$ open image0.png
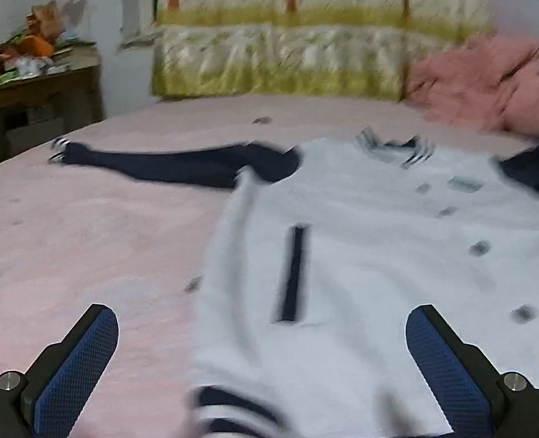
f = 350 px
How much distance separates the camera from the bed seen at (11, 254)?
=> Maybe 341 mm.
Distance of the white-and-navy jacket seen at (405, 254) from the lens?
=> 355 mm or so.
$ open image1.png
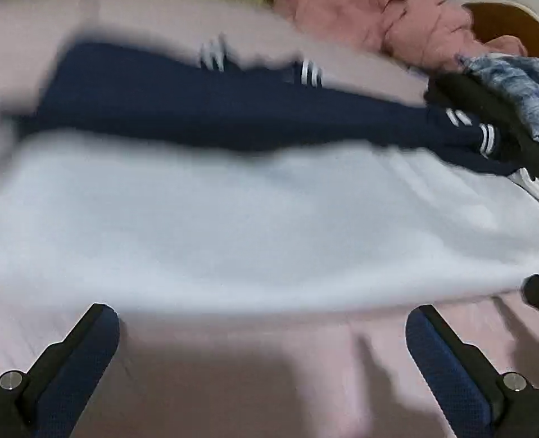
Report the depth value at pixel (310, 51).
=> 670 mm from the camera.
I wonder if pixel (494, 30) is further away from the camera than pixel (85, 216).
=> yes
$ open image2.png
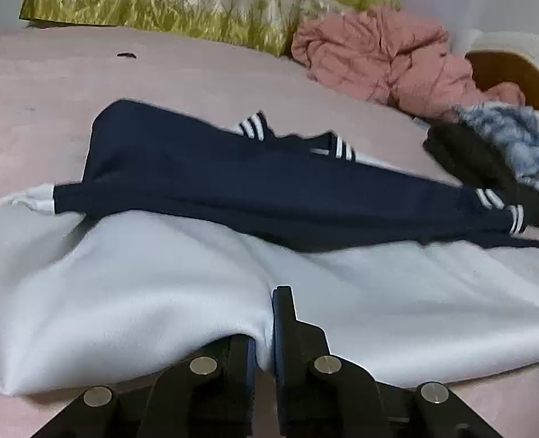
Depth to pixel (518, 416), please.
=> It's roughly 176 mm from the lens.
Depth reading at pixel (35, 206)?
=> Approximately 181 mm.
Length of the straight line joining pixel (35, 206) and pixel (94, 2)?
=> That's roughly 1291 mm.
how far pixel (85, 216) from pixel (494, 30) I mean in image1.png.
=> My estimate is 1488 mm.
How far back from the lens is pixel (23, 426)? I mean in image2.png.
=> It's roughly 108 mm from the lens.
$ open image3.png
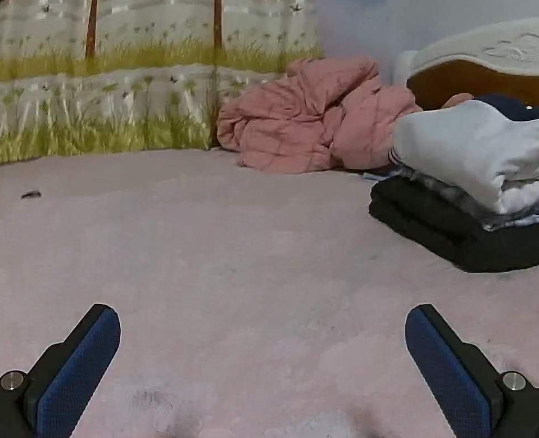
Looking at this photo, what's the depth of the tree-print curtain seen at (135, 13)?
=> It's roughly 1044 mm from the lens.
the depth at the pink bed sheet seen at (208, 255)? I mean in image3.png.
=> It's about 438 mm away.
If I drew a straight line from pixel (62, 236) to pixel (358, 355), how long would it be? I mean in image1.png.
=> Straight line: 144 mm.
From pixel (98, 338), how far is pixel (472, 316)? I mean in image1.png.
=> Just about 198 mm.
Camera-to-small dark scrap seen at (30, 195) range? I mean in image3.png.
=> About 681 mm.
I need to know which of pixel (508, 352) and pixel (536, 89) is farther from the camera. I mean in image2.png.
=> Pixel (536, 89) is deeper.
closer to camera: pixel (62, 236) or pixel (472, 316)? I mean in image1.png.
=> Pixel (62, 236), by the look of it.
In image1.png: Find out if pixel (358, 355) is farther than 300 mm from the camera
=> no
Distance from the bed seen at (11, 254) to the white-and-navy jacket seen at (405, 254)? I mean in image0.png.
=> Estimated: 469 mm.
